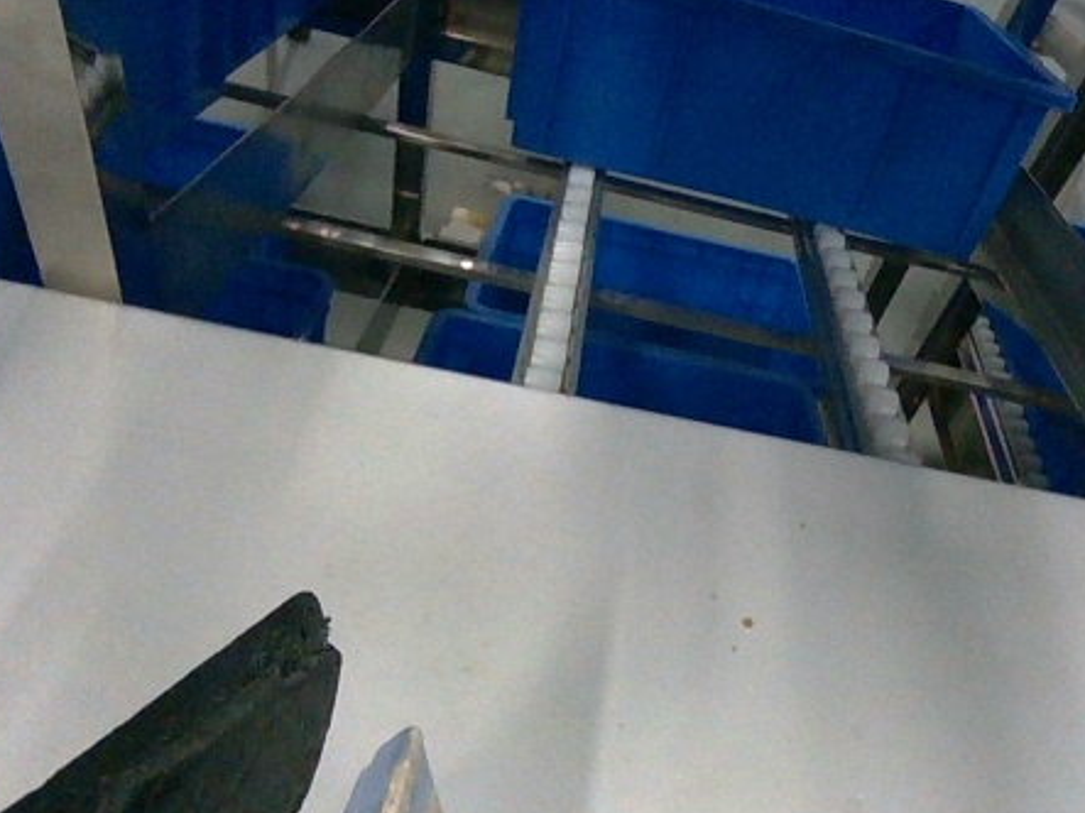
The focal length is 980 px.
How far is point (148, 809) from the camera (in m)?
0.07
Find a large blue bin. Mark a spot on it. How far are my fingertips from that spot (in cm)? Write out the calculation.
Where the fingertips would meet: pixel (739, 628), depth ≈ 10.1 cm
Large blue bin: pixel (696, 57), depth ≈ 78.3 cm
Ahead = object depth - fingertip depth = 78.3 - 10.1 = 68.2 cm
Right of the fingertips ≈ 2.6 cm
Down from the fingertips ≈ -30.3 cm
Total distance = √(ahead² + right² + down²) = √(68.2² + 2.6² + (-30.3)²) = 74.7 cm
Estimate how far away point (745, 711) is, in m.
0.39
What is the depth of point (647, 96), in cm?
80.5
